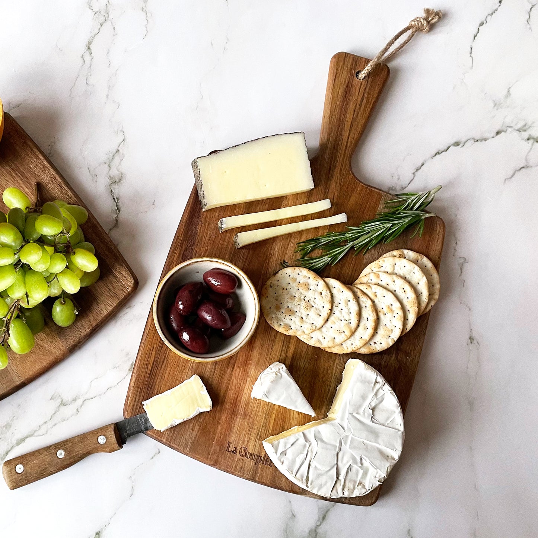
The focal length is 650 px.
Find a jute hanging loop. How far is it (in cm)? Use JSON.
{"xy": [411, 30], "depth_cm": 56.3}
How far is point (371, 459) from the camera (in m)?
0.504
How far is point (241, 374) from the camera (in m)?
0.526
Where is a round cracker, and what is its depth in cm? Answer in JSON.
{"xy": [296, 301], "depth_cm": 52.2}
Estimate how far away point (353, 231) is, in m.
0.529
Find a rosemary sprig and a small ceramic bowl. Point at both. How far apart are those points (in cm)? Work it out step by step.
Rosemary sprig: at (369, 230), depth ≈ 52.9 cm
Small ceramic bowl: at (196, 275), depth ≈ 50.9 cm
Gap in the image plane ≈ 14.4 cm
Depth gap = 52.9 - 50.9 = 2.0 cm
Distance = sqrt(gap in the image plane^2 + depth gap^2) = sqrt(14.4^2 + 2.0^2) = 14.5 cm
